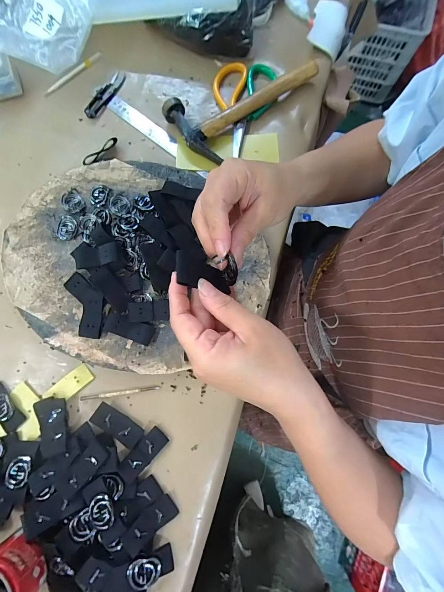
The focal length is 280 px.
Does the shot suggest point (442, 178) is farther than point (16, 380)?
No

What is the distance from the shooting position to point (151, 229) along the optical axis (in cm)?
37.1

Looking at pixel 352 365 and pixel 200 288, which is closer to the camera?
pixel 200 288

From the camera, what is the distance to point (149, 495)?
12.45 inches

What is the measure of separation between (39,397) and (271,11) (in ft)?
2.397

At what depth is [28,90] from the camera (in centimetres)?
46.5

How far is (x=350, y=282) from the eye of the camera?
265 mm

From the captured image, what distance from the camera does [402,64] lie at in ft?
3.906

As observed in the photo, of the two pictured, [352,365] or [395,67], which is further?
[395,67]

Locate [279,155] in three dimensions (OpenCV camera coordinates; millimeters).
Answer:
(90, -220, 434)

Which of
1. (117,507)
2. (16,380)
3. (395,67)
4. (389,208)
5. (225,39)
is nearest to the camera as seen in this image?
(389,208)

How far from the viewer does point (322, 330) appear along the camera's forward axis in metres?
0.311

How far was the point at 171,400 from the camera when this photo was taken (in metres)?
0.345

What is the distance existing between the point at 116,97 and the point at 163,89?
0.078 m

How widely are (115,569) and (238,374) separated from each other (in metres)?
0.280

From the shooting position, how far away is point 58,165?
0.432 metres

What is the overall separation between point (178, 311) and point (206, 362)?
1.74 inches

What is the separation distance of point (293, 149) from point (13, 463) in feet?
1.863

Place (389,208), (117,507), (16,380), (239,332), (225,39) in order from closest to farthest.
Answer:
(239,332) → (389,208) → (117,507) → (16,380) → (225,39)

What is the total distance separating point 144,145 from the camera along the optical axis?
17.31 inches

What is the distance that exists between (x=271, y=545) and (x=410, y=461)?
27.20 inches

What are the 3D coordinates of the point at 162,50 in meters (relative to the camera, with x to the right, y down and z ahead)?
(-0.106, -0.437, 0.491)

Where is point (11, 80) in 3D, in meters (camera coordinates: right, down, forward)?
(-0.333, -0.341, 0.436)
